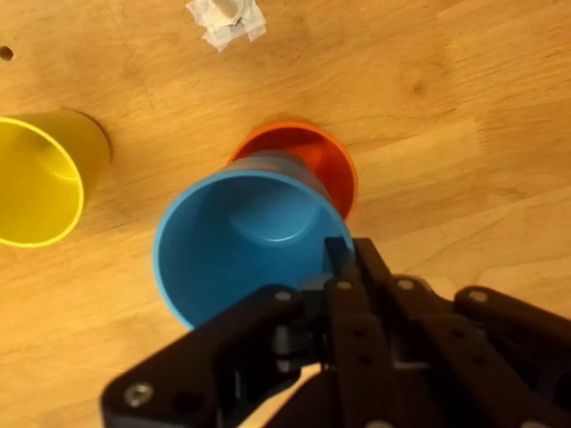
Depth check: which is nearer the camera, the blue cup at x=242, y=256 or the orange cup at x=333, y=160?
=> The blue cup
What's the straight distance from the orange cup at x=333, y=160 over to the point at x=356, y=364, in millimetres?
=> Around 230 millimetres
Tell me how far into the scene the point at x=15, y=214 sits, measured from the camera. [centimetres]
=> Around 27.2 centimetres
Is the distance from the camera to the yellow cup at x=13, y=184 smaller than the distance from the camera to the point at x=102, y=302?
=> Yes
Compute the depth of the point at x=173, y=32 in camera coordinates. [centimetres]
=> Around 28.8 centimetres
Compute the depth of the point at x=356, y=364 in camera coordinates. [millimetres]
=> Around 88 millimetres
